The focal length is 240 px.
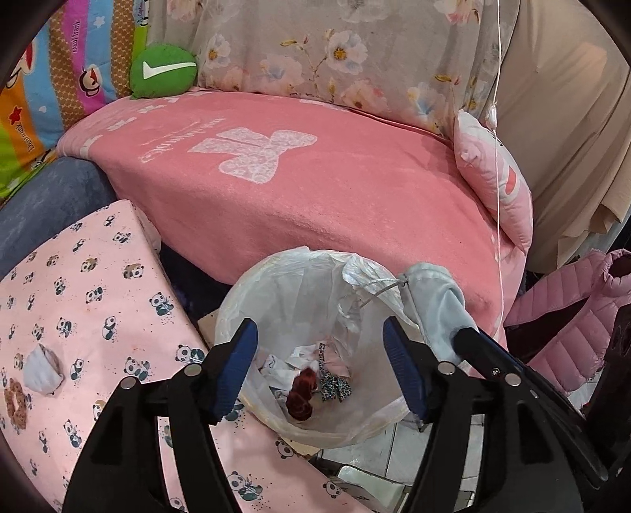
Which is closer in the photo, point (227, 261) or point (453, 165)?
point (227, 261)

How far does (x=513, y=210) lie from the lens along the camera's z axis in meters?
0.49

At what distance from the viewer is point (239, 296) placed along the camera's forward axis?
0.27m

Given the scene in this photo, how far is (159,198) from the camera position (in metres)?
0.41

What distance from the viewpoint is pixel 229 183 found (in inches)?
14.39

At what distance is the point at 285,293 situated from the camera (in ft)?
1.18

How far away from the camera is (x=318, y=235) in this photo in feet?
1.18

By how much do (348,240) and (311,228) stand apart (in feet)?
0.19

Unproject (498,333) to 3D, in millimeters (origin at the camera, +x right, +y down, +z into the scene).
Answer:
(357, 150, 378)

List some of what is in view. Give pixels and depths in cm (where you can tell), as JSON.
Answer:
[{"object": "panda-print cloth", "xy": [99, 308]}, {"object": "pink blanket", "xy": [316, 190], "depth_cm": 39.6}, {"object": "bin", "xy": [245, 300], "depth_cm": 27.4}, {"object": "red scrunchie", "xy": [302, 395], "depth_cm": 36.7}]

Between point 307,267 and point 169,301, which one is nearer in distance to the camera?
point 169,301

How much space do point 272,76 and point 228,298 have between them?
0.93m

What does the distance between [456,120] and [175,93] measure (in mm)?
1152

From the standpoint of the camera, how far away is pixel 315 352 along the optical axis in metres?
0.46

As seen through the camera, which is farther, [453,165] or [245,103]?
[245,103]

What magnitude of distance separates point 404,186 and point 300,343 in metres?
0.38

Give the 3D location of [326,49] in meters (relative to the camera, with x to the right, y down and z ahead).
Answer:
(0.018, -0.740, 0.622)

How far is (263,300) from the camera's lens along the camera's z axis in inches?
13.06
